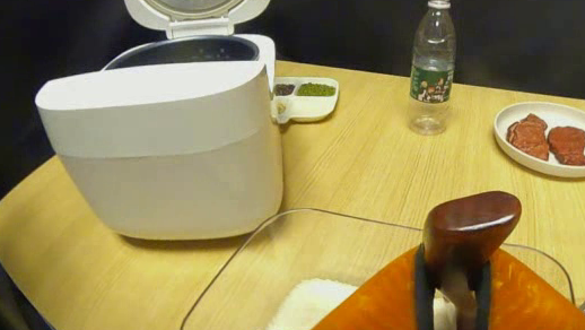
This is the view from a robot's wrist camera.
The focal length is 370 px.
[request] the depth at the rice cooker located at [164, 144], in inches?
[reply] 10.8
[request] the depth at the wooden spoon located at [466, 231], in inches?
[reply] 3.8
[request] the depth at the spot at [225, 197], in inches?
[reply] 12.7
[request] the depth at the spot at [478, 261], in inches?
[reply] 4.1
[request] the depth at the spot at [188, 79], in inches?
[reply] 11.1
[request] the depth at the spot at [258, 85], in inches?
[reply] 11.7
